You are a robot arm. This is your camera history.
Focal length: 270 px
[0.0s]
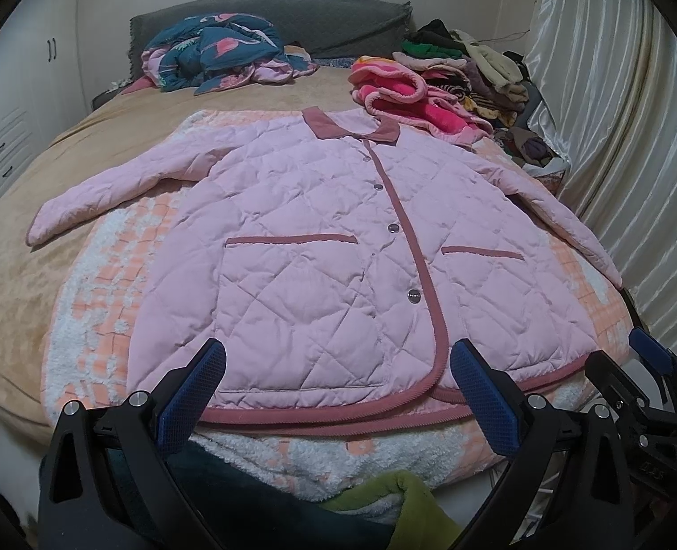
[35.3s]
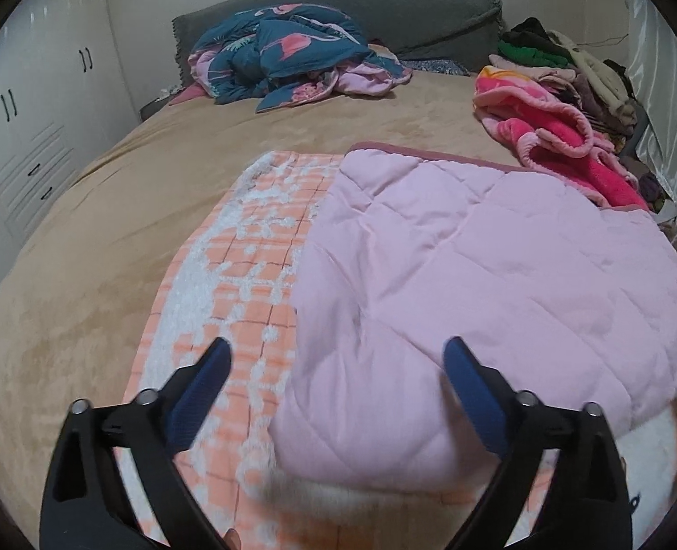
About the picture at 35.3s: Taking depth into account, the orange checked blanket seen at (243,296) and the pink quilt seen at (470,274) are 219 mm apart.
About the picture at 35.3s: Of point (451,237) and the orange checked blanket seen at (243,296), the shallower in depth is point (451,237).
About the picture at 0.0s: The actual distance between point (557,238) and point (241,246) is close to 580 mm.
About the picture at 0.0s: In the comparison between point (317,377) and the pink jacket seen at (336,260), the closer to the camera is point (317,377).
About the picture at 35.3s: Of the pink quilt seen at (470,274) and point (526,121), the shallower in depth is the pink quilt seen at (470,274).
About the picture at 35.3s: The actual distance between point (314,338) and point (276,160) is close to 397 mm.
